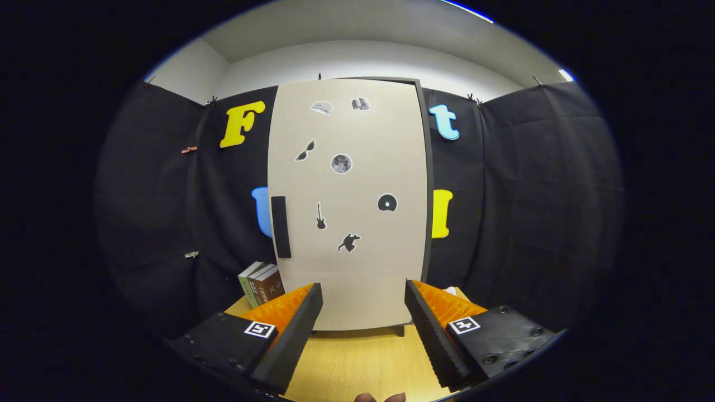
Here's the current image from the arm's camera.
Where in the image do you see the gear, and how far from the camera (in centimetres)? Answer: I can't find the gear in this picture.
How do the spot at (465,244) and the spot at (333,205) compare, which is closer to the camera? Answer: Of the spot at (465,244) and the spot at (333,205), the one in front from the camera's view is the spot at (333,205).
